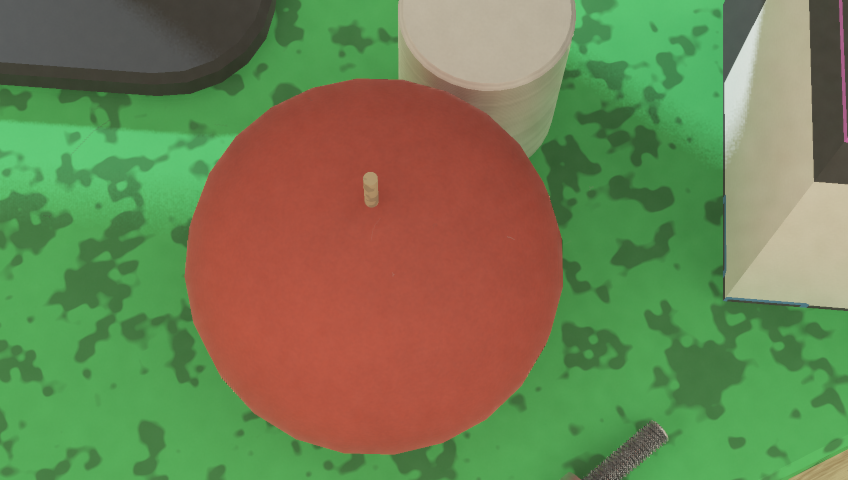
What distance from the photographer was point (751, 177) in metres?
0.28

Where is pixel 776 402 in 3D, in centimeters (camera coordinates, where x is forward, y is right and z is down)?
(29.2, 7.9, 3.6)

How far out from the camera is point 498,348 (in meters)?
0.24

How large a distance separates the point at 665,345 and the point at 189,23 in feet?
0.44

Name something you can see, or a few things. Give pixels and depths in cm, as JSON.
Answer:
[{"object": "cylinder", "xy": [491, 57], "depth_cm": 26.9}]

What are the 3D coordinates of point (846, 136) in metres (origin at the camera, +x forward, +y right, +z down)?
(0.217, 0.070, -0.017)

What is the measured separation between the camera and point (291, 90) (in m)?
0.32

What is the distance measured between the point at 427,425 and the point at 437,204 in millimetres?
42

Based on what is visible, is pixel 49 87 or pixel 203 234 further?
pixel 49 87

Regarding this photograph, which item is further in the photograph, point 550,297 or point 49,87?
point 49,87

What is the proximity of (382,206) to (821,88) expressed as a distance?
0.08 m

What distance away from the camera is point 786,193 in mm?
252

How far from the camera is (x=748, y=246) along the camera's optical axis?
27.9 centimetres

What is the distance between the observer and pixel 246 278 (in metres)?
0.23

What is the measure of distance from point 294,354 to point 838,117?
10.3cm

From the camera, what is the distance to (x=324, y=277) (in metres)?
0.23

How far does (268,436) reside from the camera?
28.8cm

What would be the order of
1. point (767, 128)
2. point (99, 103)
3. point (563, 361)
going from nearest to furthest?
point (767, 128) < point (563, 361) < point (99, 103)
